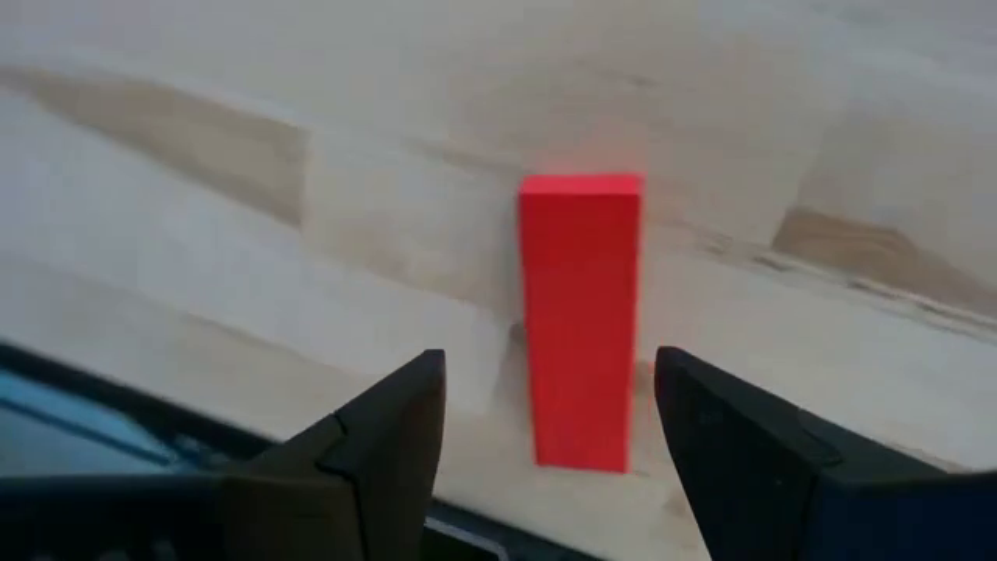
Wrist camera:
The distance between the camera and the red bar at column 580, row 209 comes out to 12 cm.
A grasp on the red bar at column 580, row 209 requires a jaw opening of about 3 cm.
